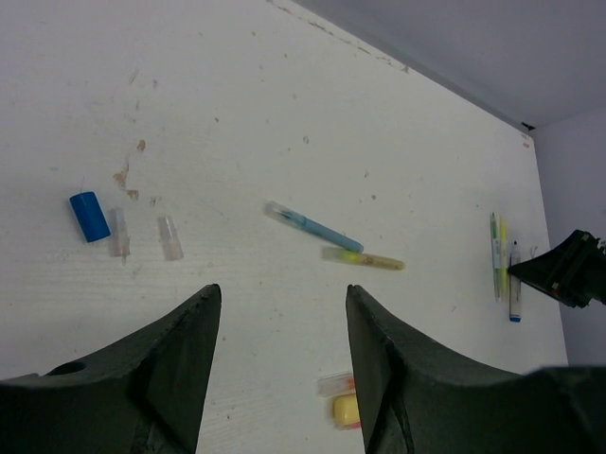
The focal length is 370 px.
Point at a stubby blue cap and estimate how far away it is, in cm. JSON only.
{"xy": [90, 216], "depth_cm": 23.4}
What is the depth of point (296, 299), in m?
0.34
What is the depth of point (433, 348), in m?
0.09
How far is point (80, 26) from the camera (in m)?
0.26
